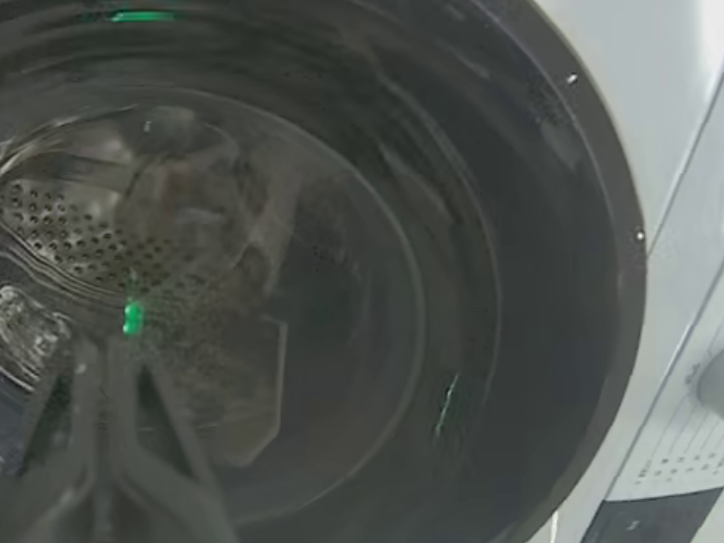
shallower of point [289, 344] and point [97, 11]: Point [97, 11].
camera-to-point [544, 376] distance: 17.4 inches.
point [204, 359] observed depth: 19.3 inches.
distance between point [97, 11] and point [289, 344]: 9.2 inches.
